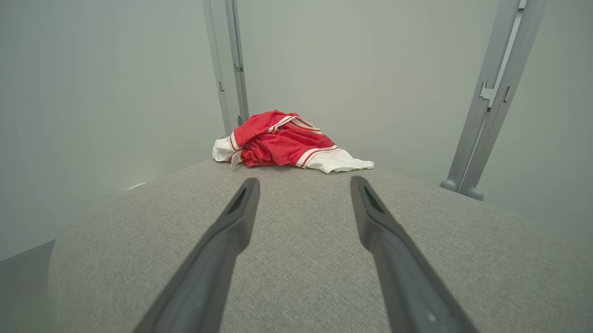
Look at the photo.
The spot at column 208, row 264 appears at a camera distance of 67 mm.
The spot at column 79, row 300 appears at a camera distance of 231 mm.
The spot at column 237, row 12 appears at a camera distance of 1021 mm.
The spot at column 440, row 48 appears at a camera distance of 548 mm.
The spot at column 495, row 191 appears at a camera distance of 564 mm.
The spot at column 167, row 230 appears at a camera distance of 300 mm.
